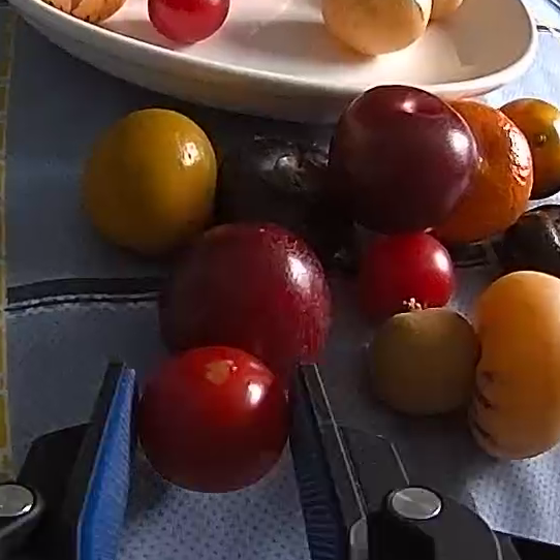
Query: Without touching the camera, which way should the dark fruit at (403, 154) be moved sideways so that it's centred horizontally in the frame?
Result: Left.
Query: Is the white oval plate at (293, 84) on the right-hand or left-hand side of the dark fruit at (403, 154) in this picture?
Result: Left.
Query: For the white oval plate at (293, 84) to reach the small red tomato at (213, 424), which vertical direction in the image does it need to move?
Result: Down.
Query: Versus the small red tomato at (213, 424), is the white oval plate at (293, 84) closer or farther in camera depth?
Result: Farther.
Query: From what you can see, is the dark fruit at (403, 154) narrow enough to fit between fingers opened to 50 mm? Yes or no?
Result: Yes.
Query: The small red tomato at (213, 424) is the destination. Which way should the dark fruit at (403, 154) be pushed: left or right?
Result: Left.
Query: Down or up: in the picture, where is the small red tomato at (213, 424) compared with the dark fruit at (403, 154)?
Result: Down.
